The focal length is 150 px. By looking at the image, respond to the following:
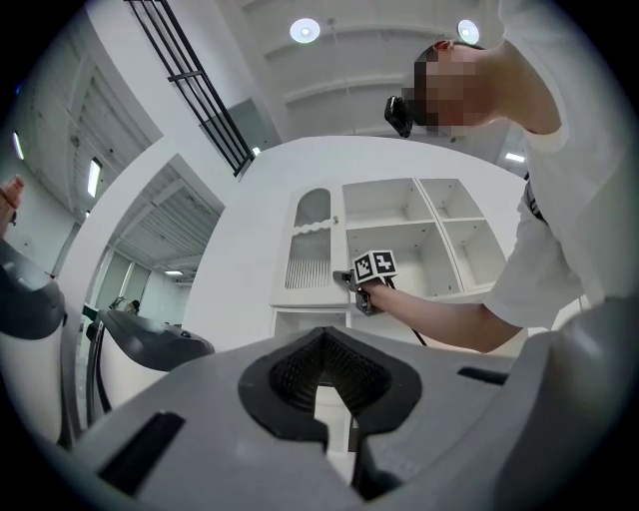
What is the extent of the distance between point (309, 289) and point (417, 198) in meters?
0.711

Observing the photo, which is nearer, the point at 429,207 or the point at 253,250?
the point at 429,207

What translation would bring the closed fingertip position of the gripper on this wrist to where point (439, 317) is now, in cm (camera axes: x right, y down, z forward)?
(23.9, 7.9, 13.9)

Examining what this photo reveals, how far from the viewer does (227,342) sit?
2.480 ft

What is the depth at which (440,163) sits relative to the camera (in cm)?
107.7

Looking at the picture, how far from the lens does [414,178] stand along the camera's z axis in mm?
696

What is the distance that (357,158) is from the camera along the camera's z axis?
1.357 m

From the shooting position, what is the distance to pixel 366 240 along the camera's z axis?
2.272ft

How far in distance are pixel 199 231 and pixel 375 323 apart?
3.077 meters

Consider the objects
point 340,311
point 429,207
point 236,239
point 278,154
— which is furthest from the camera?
point 278,154

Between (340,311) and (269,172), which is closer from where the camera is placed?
(340,311)

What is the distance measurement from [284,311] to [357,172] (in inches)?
49.96

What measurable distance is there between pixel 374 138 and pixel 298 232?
177.5 cm

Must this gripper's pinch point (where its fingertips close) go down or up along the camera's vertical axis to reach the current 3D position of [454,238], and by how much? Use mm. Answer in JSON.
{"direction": "up", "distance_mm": 136}

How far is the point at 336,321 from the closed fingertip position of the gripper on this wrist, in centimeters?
65.0

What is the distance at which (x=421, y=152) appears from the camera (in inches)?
47.79

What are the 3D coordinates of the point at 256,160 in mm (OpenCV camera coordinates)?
(-999, -1468, 2034)

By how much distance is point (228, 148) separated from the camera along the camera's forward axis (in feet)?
5.631

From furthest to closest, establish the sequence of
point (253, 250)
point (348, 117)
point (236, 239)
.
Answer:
1. point (348, 117)
2. point (236, 239)
3. point (253, 250)

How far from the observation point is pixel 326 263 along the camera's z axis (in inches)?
22.30

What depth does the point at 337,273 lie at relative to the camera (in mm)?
447

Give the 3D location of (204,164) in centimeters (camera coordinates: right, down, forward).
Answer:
(-120.9, -93.9, 120.7)

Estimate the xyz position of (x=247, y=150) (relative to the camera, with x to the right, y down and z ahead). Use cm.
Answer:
(-121.3, -172.9, 207.6)

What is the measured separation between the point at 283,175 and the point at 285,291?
4.660ft

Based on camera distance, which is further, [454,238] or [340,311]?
[454,238]

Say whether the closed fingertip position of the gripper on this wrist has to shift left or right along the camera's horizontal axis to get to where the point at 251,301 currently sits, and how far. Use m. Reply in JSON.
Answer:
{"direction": "left", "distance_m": 0.430}

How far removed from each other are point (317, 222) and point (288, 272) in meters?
0.264
